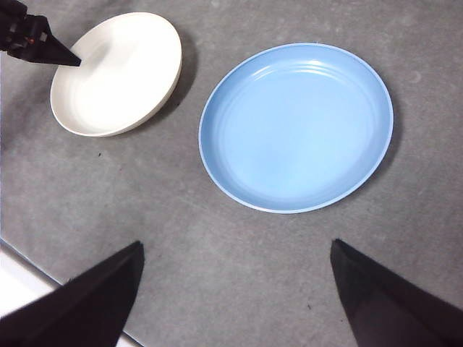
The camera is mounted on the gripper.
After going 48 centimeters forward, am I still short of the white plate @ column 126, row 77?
No
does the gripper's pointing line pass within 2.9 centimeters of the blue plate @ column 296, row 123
No
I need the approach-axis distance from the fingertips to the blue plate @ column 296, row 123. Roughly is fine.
25 centimeters
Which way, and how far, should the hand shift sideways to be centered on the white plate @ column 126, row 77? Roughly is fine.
Left 15 centimeters
